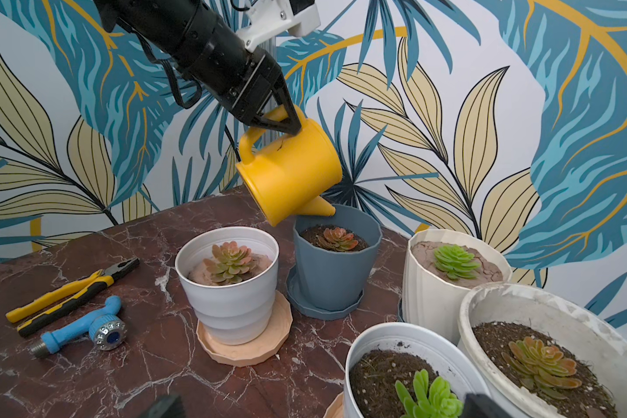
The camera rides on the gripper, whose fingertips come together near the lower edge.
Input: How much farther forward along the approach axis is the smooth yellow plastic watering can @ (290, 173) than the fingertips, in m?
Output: about 0.285m
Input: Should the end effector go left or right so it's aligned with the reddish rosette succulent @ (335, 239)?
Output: right
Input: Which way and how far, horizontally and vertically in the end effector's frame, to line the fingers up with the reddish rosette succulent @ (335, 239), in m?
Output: right by 0.018m / down by 0.113m
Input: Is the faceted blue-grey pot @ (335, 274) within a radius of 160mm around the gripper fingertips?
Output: no
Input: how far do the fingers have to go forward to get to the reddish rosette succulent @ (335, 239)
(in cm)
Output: about 34.5cm
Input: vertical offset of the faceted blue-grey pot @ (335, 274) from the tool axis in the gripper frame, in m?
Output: down by 0.137m
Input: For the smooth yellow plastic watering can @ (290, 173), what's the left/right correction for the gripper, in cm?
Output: left by 4.1cm
